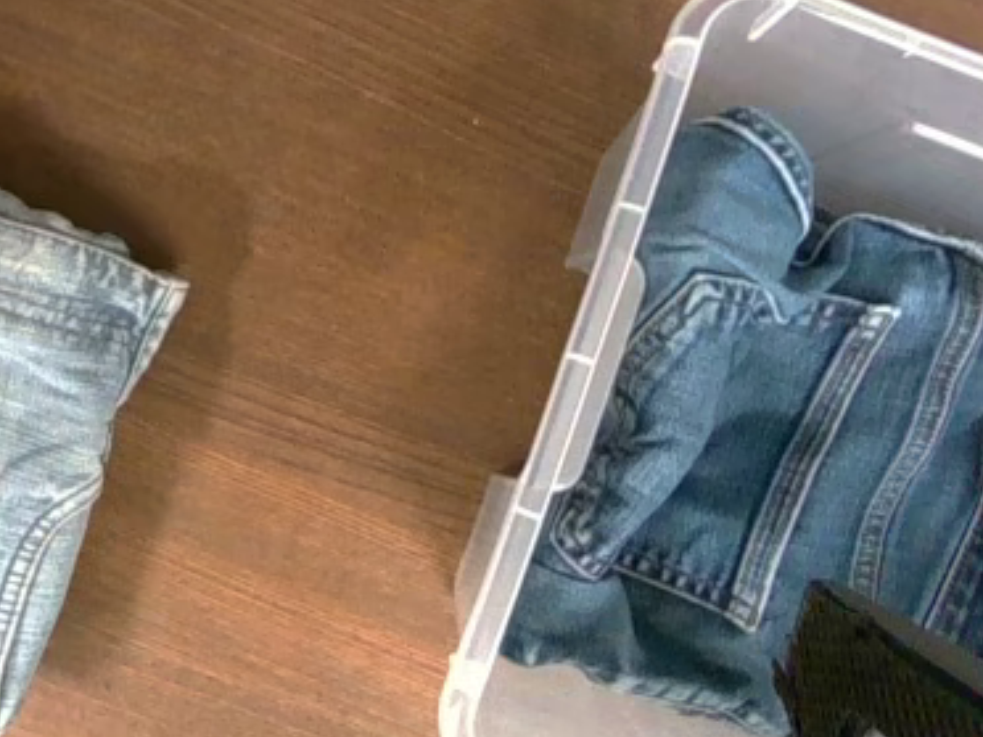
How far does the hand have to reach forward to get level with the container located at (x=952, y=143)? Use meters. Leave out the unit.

0.25

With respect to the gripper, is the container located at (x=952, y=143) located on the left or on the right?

right

